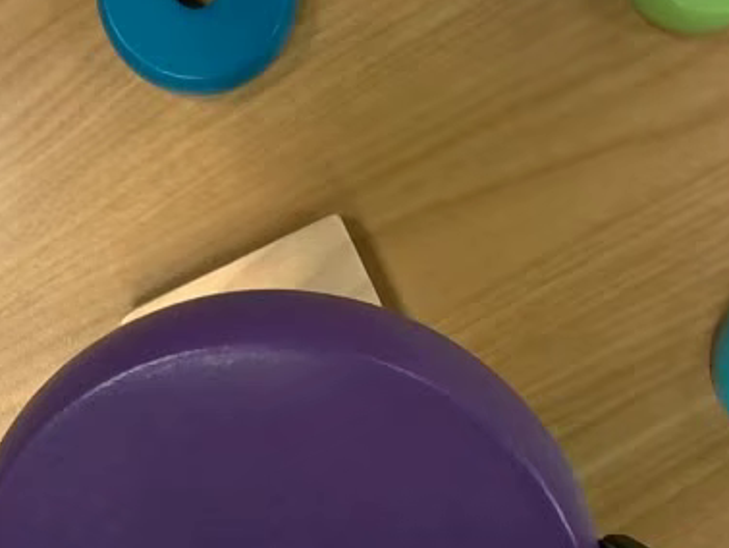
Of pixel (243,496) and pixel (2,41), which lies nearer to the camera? Pixel (243,496) is closest.
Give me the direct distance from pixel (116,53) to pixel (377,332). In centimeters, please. Close to 21.0 cm.
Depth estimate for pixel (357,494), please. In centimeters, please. It's 7.8 cm away.
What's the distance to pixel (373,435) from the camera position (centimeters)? Its depth is about 7.8 cm.
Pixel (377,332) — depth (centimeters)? That's 8.1 cm.
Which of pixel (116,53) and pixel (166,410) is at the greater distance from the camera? I think pixel (116,53).
